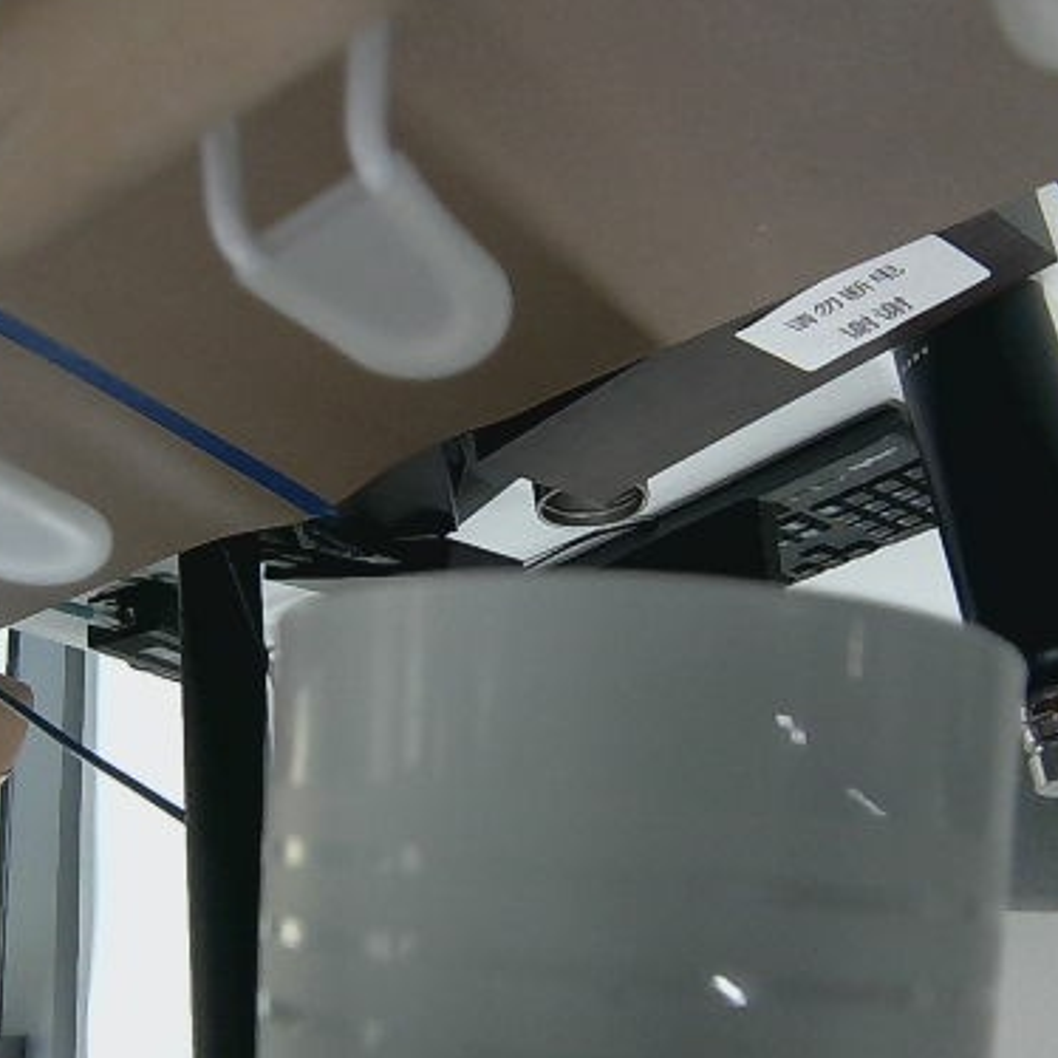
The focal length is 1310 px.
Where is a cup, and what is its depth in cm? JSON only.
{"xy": [640, 852], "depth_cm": 11.4}
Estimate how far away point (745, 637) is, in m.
0.119
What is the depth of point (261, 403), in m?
0.442
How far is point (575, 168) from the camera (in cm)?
34.8
